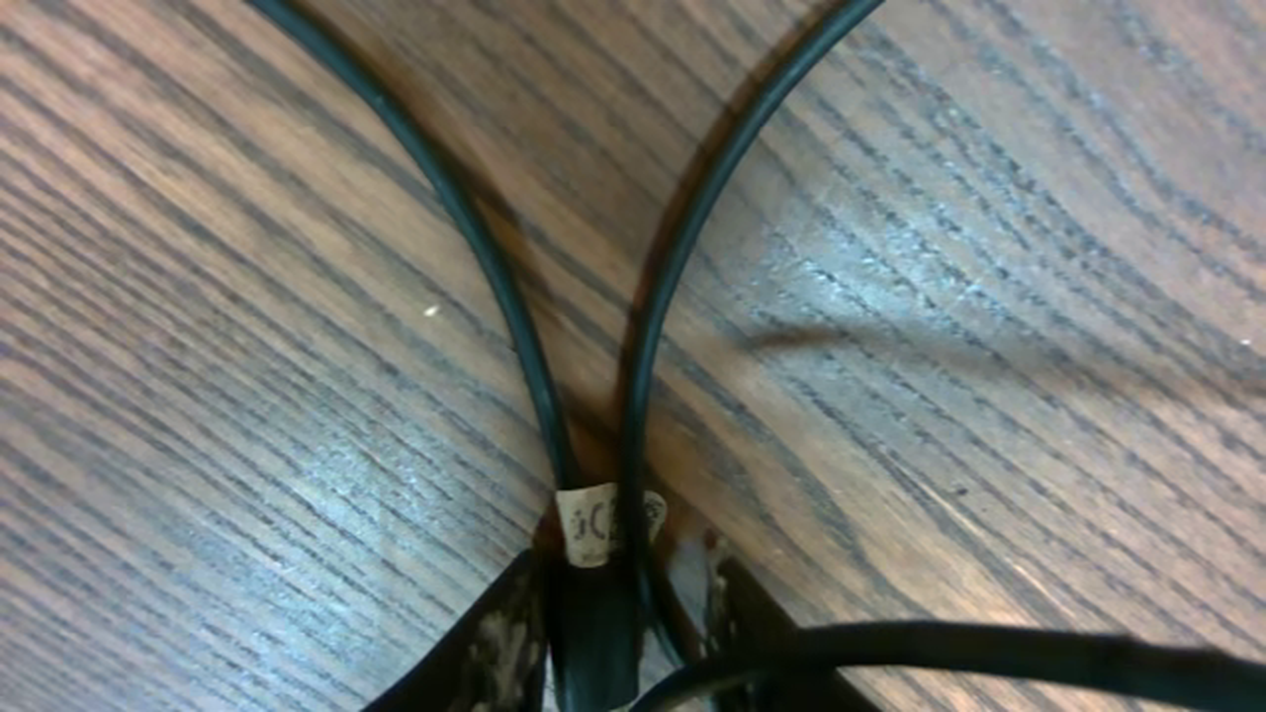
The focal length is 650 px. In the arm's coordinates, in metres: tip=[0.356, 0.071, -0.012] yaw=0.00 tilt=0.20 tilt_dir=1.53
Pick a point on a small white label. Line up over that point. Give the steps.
Small white label: at (586, 505)
Going straight down, the gripper lands at: (628, 584)
Error right in the picture ≈ -0.006 m
Error up in the picture ≈ 0.015 m
Picture right, in the arm's axes = (cos(yaw), sin(yaw)) = (cos(0.00), sin(0.00)) = (1.000, 0.000)
Picture up, in the arm's axes = (-sin(yaw), cos(yaw)) = (0.000, 1.000)
Move = error right × picture right + error up × picture up = -0.006 × (1.000, 0.000) + 0.015 × (0.000, 1.000) = (-0.006, 0.015) m
Target = tip + move = (0.356, 0.071) + (-0.006, 0.015) = (0.350, 0.086) m
Length of the move = √((-0.006)² + 0.015²) = 0.016 m
Lined up before the move (within 0.02 m)? 0.016 < 0.02, so yes
